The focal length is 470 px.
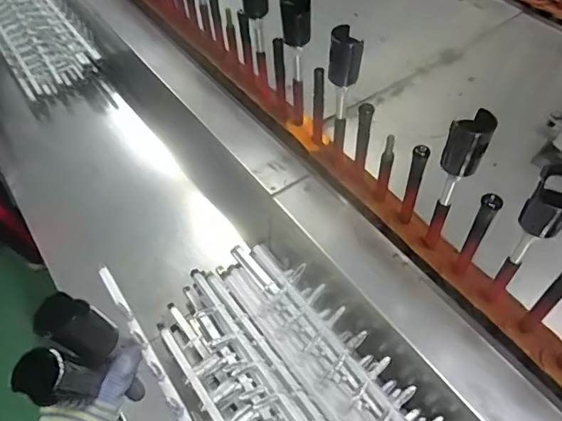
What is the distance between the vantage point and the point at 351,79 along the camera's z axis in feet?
1.994

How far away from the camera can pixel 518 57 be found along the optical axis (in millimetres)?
1007

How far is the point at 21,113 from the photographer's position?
1.169m

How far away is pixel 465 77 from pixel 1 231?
153.9cm

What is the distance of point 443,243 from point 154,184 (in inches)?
25.66

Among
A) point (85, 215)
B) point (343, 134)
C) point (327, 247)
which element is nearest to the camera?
point (343, 134)

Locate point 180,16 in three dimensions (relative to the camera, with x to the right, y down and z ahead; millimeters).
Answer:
(-212, -409, 983)

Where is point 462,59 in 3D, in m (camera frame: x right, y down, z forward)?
(0.364, -0.304, 0.939)

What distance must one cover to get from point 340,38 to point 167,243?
557 millimetres

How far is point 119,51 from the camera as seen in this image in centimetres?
117.8

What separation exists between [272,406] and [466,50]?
0.775 metres

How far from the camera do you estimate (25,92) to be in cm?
118.2

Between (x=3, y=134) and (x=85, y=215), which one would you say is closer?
(x=85, y=215)

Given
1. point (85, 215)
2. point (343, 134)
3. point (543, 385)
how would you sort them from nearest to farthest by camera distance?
point (543, 385)
point (343, 134)
point (85, 215)

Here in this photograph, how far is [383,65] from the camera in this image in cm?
92.1

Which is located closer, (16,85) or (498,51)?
(498,51)

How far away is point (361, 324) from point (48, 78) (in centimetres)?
102.2

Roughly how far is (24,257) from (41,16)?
2.850ft

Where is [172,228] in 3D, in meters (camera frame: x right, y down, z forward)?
(-0.225, 0.038, 0.970)

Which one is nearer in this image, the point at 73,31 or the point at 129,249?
the point at 129,249

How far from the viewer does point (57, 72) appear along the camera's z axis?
120.5cm

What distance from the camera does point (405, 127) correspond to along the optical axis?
848mm

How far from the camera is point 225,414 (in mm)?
670
